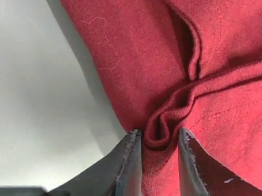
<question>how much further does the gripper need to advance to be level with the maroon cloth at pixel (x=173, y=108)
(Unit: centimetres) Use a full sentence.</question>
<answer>Along where the gripper points, the separation between its tips and the maroon cloth at pixel (x=173, y=108) is 1.1cm.</answer>
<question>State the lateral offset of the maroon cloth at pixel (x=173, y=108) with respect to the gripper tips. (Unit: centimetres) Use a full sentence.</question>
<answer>The lateral offset of the maroon cloth at pixel (x=173, y=108) from the gripper fingertips is 0.7cm right.</answer>
